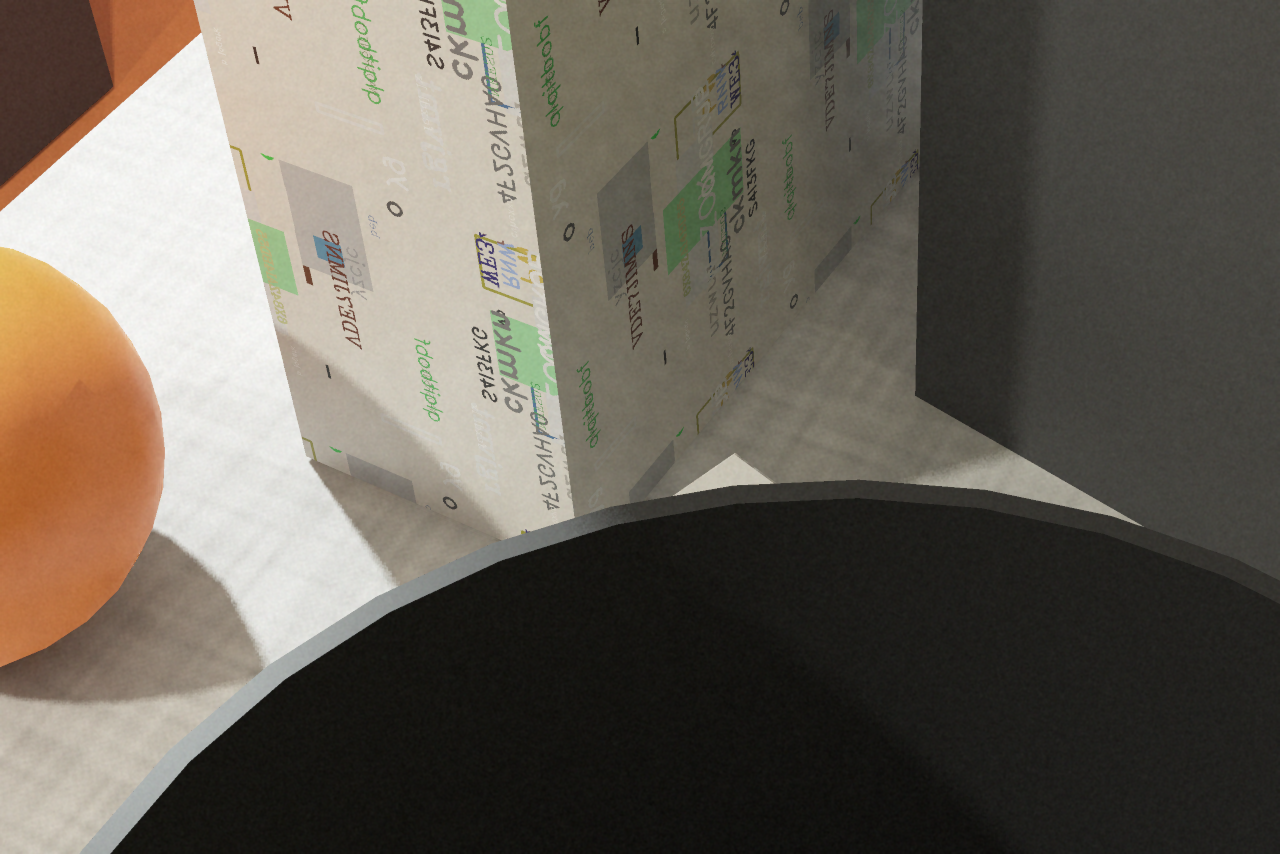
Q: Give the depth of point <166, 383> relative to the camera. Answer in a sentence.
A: Relative to the camera, point <166, 383> sits at a depth of 43.2 centimetres.
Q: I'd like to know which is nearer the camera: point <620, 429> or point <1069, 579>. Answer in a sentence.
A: Weighing point <620, 429> against point <1069, 579> for camera distance, the nearer is point <1069, 579>.
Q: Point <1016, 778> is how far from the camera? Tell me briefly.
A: Point <1016, 778> appears at a camera distance of 29.6 centimetres.
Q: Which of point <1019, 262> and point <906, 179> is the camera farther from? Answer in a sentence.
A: Of point <1019, 262> and point <906, 179>, the more distant from the viewpoint is point <906, 179>.
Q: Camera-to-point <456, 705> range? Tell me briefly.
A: Judging by eye, point <456, 705> is 27.6 centimetres from the camera.
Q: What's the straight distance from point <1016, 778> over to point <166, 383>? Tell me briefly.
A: Point <1016, 778> and point <166, 383> sit about 20.1 centimetres from each other.
